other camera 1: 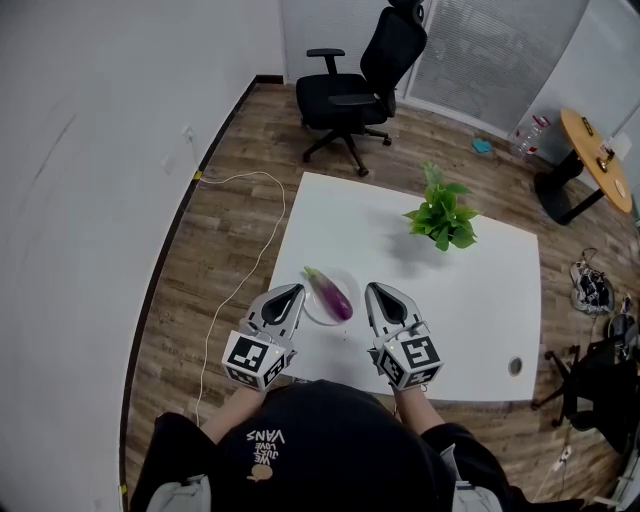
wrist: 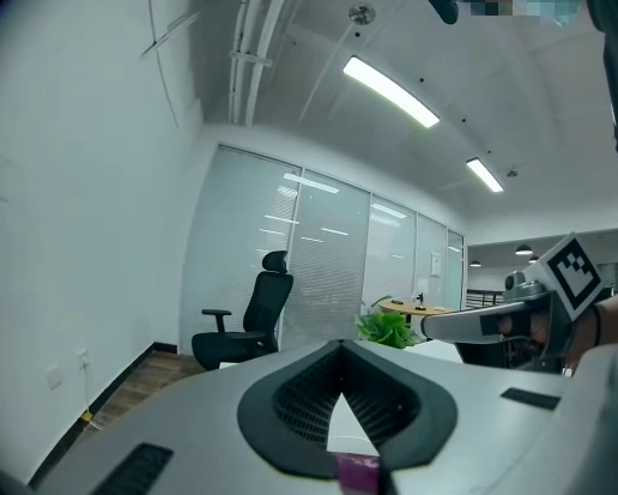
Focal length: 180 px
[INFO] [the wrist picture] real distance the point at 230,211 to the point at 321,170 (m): 1.26
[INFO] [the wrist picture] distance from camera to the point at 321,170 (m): 2.33
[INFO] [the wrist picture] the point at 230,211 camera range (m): 1.94
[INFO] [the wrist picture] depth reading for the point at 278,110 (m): 2.20
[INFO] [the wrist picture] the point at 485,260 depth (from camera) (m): 3.25
